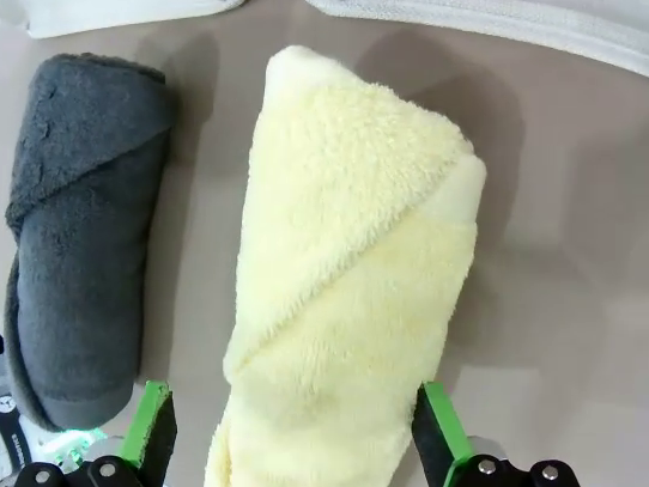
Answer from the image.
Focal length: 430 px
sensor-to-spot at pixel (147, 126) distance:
197 mm
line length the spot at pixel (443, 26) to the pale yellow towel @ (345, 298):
121 mm
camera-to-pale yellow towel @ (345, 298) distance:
120 mm
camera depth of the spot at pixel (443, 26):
160 mm
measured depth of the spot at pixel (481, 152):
161 mm
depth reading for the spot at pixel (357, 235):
115 mm
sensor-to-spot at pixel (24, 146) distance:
172 mm
